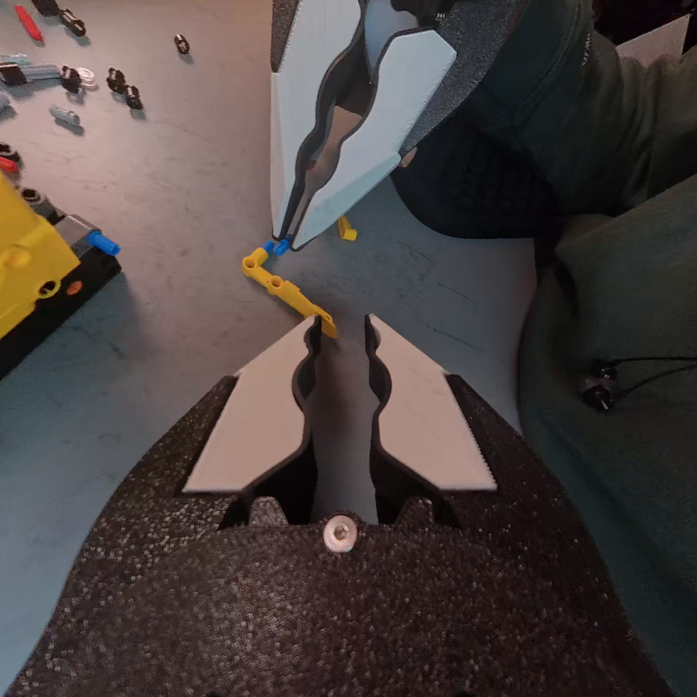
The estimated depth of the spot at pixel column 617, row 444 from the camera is 161 millimeters.
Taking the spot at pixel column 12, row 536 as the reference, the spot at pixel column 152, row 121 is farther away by 61 millimeters.
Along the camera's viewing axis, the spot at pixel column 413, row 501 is 61 millimeters out.
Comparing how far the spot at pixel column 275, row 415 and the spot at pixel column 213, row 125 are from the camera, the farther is the spot at pixel column 213, row 125.
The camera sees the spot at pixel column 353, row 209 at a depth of 199 millimeters.
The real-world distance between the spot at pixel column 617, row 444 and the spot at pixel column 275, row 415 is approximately 189 millimeters.
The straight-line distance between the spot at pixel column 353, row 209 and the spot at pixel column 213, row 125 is 95 millimeters.
